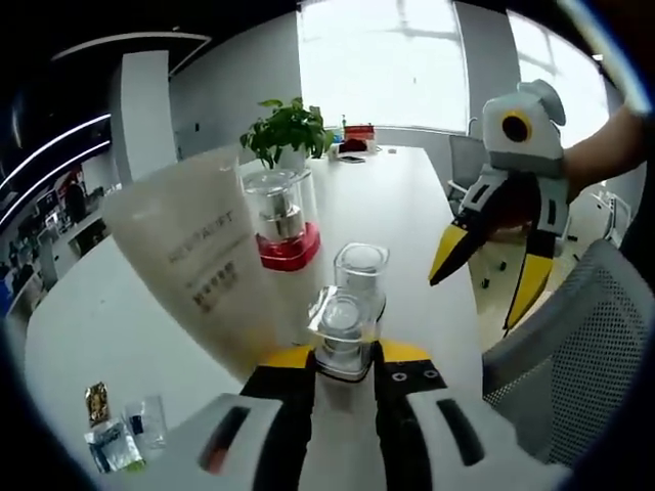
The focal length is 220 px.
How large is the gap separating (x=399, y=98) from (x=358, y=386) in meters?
2.362

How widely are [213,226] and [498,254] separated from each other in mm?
2048

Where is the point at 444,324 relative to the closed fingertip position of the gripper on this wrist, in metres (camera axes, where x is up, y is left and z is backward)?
(-0.037, -0.127, -0.079)

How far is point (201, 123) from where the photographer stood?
7.886 feet

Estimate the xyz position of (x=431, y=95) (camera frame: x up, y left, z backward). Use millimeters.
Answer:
(1502, -1002, -1617)

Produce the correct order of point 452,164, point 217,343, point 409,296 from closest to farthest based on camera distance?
point 217,343 → point 409,296 → point 452,164

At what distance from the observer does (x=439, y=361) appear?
0.549ft

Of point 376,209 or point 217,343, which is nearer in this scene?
point 217,343

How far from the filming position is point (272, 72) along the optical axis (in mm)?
1860

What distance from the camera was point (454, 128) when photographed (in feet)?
5.639

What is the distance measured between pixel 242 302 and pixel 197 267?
2.8 centimetres

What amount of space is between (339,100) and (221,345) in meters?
2.461

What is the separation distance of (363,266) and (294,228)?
4.3 cm

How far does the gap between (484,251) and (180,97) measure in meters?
4.556

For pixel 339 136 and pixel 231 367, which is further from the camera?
pixel 339 136

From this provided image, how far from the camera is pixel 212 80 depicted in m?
2.015

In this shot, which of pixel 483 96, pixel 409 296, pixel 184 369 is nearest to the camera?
pixel 184 369

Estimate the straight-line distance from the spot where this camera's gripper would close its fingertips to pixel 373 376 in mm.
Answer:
89

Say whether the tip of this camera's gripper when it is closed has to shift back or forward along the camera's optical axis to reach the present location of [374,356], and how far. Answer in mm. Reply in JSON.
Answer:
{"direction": "back", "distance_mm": 25}

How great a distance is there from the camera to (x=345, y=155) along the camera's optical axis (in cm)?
116.9

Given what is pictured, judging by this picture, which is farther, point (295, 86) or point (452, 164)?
point (295, 86)

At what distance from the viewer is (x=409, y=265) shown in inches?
11.70

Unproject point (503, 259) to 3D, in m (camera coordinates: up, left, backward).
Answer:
(-0.121, -1.444, -1.398)

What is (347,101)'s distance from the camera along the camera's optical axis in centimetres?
193.0

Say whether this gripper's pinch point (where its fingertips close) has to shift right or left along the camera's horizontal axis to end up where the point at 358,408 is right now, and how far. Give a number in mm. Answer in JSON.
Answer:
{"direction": "right", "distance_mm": 25}

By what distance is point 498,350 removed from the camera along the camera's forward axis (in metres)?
0.149

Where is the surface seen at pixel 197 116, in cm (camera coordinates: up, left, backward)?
(194.2, 203.0, -235.0)
